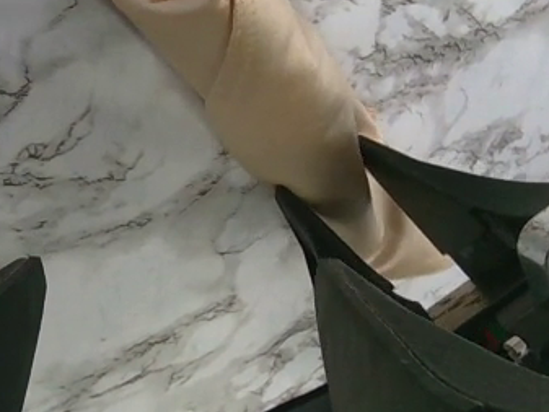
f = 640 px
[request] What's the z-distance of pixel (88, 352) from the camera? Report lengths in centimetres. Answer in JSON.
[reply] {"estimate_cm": 26.3}
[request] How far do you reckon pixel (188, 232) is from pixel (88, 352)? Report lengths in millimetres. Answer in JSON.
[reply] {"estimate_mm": 66}
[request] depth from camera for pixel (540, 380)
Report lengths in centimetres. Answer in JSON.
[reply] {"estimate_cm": 8.3}
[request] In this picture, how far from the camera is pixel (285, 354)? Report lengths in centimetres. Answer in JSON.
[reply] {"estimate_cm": 40.8}
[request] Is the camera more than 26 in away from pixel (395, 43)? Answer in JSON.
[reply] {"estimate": false}
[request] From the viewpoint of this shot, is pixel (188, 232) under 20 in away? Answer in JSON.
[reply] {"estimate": true}
